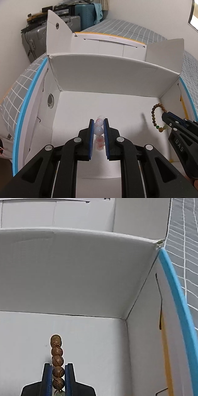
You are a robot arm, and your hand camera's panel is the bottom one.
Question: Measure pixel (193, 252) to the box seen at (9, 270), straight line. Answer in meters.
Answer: 0.424 m.

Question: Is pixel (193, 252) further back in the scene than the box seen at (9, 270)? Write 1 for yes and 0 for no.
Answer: 1

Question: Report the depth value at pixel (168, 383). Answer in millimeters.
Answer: 119 mm.

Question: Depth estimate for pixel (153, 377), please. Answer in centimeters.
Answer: 14.5 cm.

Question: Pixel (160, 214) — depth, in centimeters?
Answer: 16.3 cm.

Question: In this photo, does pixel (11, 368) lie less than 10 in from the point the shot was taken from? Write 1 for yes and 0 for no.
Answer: 1

